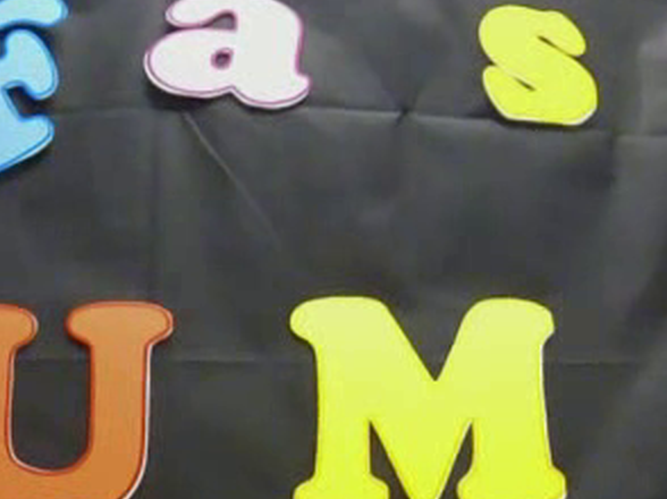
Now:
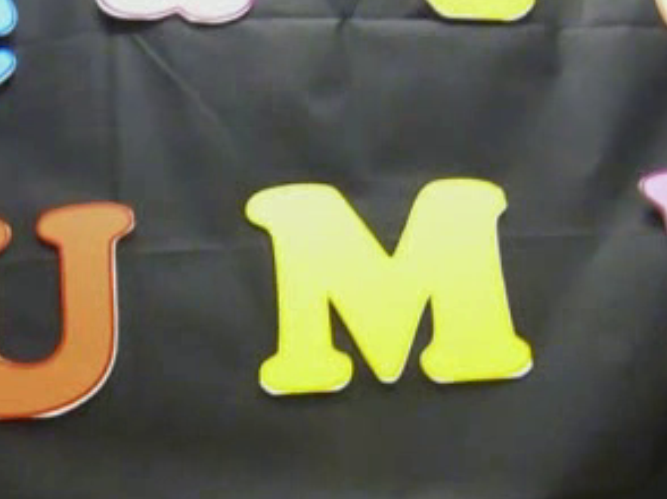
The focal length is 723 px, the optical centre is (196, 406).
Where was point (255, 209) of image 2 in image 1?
[300, 321]
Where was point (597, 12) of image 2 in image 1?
[655, 119]
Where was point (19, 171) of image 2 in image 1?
[49, 255]
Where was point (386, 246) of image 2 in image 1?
[431, 368]
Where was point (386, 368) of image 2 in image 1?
[423, 497]
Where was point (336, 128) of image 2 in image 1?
[388, 234]
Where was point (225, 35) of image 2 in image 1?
[278, 122]
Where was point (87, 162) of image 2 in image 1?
[124, 252]
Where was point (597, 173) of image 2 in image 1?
[644, 296]
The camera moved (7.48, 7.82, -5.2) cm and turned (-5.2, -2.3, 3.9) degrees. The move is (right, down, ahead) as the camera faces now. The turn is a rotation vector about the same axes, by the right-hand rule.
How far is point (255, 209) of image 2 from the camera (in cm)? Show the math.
Match in image 1: (300, 321)
Lens distortion: too large to triangulate
Depth by eye ~ 90.9 cm
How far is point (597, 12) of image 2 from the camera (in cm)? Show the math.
Match in image 1: (655, 119)
Lens distortion: too large to triangulate
Depth by eye ~ 86.4 cm
